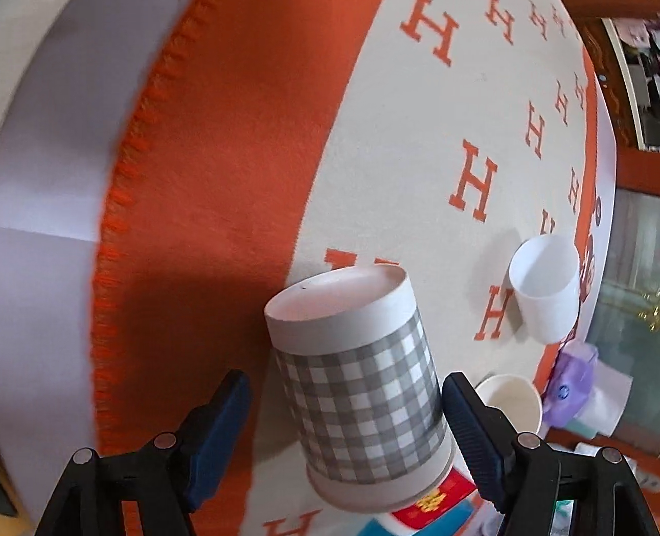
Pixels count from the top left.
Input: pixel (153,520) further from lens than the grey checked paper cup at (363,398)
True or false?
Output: False
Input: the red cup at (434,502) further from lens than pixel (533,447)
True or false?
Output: True
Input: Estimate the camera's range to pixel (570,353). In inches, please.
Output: Around 15.2in
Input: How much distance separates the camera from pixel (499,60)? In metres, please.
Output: Around 0.186m
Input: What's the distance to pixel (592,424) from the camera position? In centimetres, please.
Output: Around 35.2cm
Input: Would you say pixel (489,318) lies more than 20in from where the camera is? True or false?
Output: False
